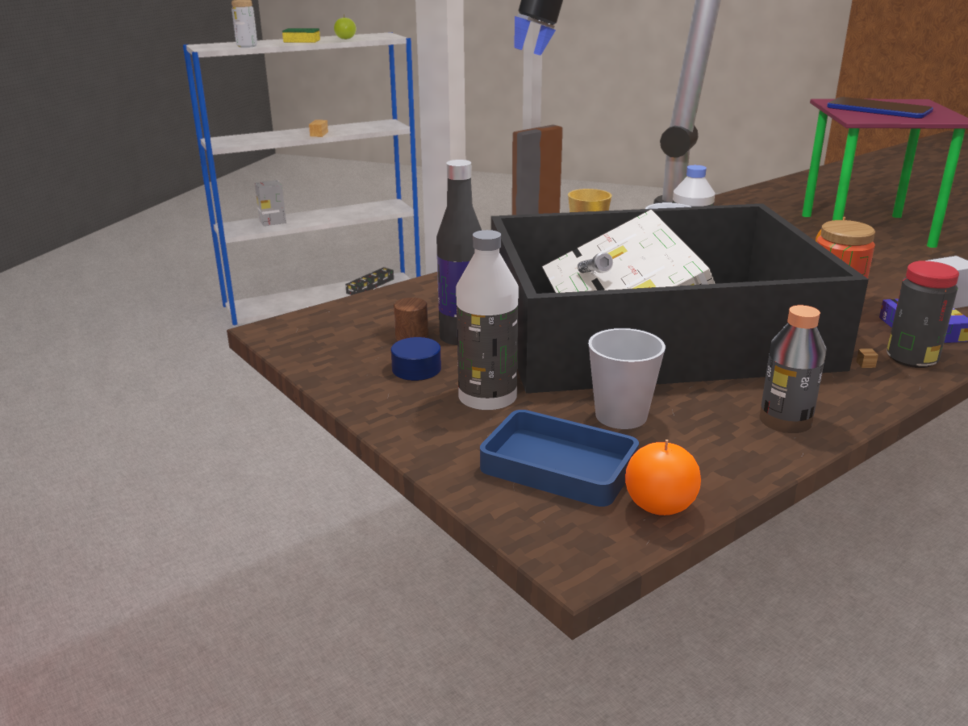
| depth of the cup near [624, 378] | 36.2 inches |
| the block near [866, 358] camera range | 42.4 inches |
| 3D distance between the spot at pixel [953, 711] and the block near [866, 358] | 30.7 inches |
| the cylinder near [415, 358] distance from lens | 41.2 inches |
